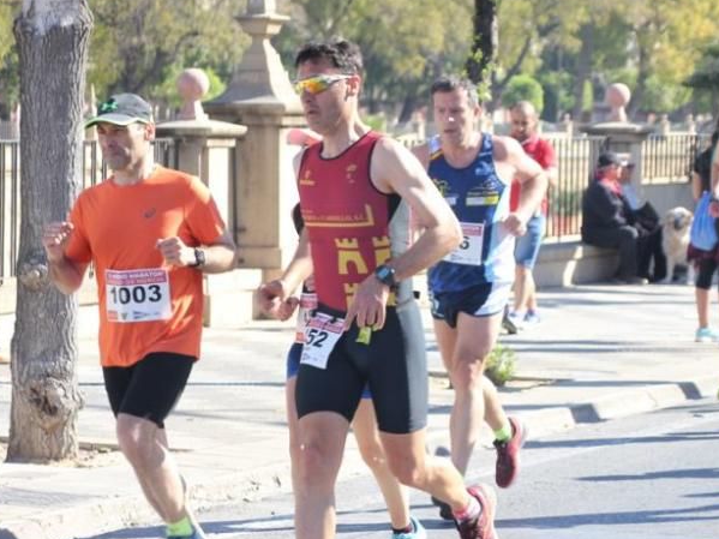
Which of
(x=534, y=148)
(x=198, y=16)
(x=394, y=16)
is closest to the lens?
(x=534, y=148)

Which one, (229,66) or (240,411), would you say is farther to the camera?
(229,66)

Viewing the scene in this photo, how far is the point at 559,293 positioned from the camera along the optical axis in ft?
67.0

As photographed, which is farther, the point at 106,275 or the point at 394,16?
the point at 394,16

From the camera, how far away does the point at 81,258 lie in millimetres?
7569

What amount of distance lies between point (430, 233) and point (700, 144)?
19.1 m

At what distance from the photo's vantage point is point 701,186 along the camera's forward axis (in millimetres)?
15345

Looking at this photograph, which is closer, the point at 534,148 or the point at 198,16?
the point at 534,148

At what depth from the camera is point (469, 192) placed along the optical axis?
9.14 m

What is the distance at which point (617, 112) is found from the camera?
24.3 meters

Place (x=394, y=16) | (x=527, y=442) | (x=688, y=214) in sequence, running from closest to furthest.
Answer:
(x=527, y=442), (x=688, y=214), (x=394, y=16)

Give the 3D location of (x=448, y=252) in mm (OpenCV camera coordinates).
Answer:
(295, -56, 6751)

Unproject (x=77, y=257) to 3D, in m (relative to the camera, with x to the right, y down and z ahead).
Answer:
(-1.04, -0.04, 7.56)

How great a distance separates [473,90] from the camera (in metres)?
9.11

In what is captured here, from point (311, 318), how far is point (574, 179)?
16084 mm

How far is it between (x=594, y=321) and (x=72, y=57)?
28.0 feet

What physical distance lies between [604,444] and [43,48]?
12.4 ft

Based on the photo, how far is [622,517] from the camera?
8.95 m

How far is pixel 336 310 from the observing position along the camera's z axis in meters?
6.83

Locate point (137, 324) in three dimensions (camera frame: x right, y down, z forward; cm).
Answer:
(-79, 20, 731)

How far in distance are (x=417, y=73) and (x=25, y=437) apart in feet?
193

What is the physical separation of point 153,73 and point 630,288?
3210cm

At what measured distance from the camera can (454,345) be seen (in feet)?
29.6
